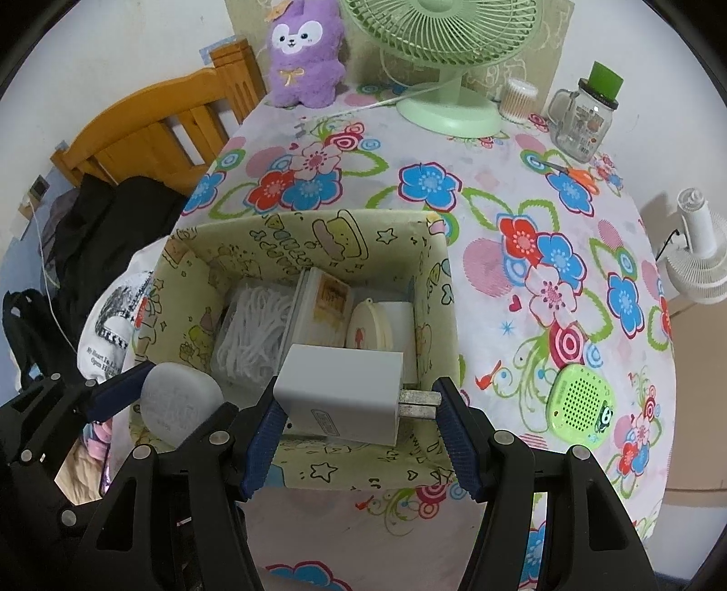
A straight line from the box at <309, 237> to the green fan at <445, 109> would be 33 centimetres long.
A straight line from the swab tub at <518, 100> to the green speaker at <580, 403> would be 45 centimetres long.
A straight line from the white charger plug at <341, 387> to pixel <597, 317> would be 30 centimetres long.
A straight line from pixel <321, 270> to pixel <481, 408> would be 17 centimetres long.
